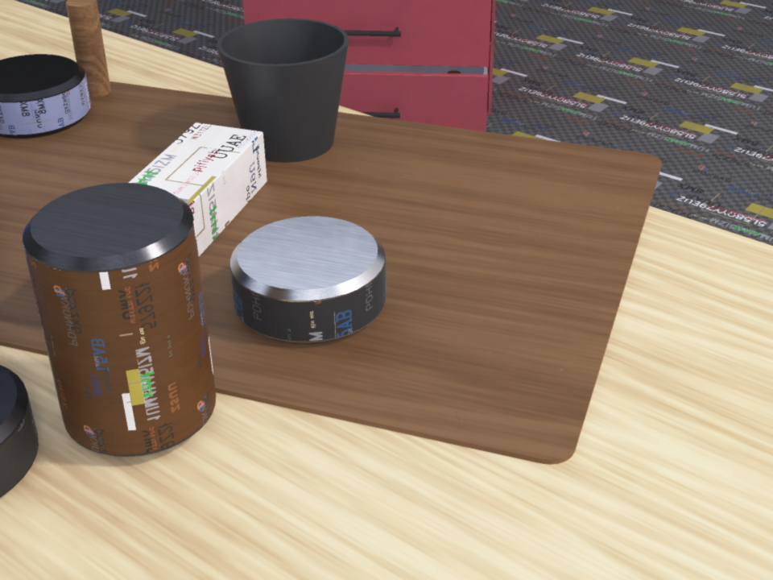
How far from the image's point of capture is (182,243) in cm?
47.5

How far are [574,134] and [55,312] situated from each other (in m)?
2.078

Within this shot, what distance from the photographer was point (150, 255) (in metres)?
0.463

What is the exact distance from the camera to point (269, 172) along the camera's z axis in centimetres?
75.7

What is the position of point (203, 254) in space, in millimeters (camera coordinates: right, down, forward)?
(-111, -22, 669)

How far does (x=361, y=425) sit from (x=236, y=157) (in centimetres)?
23.1

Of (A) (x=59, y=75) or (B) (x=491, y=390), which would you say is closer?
(B) (x=491, y=390)

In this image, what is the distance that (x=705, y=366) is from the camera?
57.4 cm

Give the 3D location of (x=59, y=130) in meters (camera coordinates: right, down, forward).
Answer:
(-0.241, -0.117, 0.813)

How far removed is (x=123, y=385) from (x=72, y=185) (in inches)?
11.63

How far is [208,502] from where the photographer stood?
49.6cm

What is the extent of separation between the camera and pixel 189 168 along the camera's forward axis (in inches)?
26.81

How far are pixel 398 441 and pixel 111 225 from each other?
0.168m

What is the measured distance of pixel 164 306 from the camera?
1.569 ft

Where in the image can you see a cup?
(287,90)

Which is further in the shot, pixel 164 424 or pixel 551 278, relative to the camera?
pixel 551 278

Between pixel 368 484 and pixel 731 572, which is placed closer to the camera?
pixel 731 572

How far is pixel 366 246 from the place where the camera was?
60.7 centimetres
